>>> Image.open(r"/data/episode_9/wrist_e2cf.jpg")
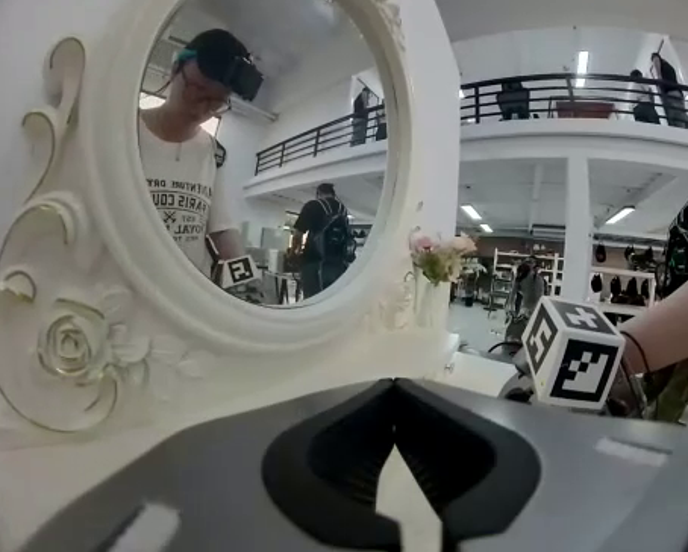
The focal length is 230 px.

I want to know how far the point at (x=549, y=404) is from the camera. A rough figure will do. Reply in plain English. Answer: The distance from the camera to the point at (x=549, y=404) is 12cm.
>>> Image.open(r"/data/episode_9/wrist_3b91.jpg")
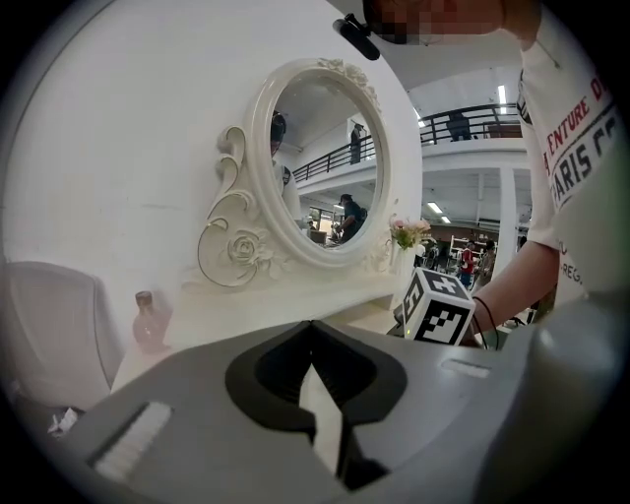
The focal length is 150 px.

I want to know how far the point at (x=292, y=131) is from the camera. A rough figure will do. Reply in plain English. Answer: Seen from the camera, the point at (x=292, y=131) lies at a depth of 30cm.
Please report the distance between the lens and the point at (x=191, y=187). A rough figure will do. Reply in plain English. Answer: In this image, the depth of the point at (x=191, y=187) is roughly 23cm.
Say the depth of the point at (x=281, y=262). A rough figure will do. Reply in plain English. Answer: In this image, the depth of the point at (x=281, y=262) is roughly 33cm.
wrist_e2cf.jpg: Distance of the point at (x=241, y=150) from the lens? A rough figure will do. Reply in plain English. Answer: The point at (x=241, y=150) lies at roughly 25cm from the camera.
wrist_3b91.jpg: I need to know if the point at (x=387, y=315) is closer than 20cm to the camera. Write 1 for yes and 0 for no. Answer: 0
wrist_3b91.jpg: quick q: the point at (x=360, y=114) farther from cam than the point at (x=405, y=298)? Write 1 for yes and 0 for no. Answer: 1
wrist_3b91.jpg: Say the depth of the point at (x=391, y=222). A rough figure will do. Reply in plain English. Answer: In camera coordinates, the point at (x=391, y=222) has a depth of 56cm.
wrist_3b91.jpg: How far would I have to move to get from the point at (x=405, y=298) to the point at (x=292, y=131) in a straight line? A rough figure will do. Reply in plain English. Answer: Measured in 3D, the distance from the point at (x=405, y=298) to the point at (x=292, y=131) is 42cm.
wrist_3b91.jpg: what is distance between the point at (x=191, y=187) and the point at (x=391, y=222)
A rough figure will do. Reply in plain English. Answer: The distance from the point at (x=191, y=187) to the point at (x=391, y=222) is 65cm.
